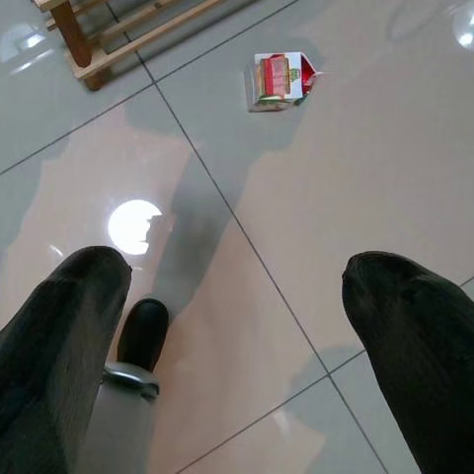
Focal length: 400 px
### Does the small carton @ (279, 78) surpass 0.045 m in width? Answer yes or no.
yes

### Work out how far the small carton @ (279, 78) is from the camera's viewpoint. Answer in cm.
60.6 cm

